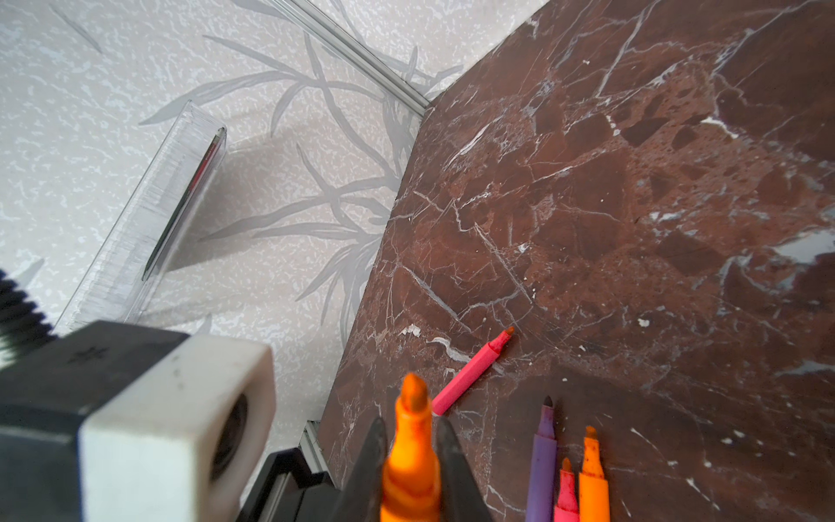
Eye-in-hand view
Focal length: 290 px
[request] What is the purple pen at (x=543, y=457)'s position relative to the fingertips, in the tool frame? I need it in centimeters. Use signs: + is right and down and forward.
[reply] +9.6, +11.5, +6.1
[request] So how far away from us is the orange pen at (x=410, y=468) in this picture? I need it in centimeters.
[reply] 6.7
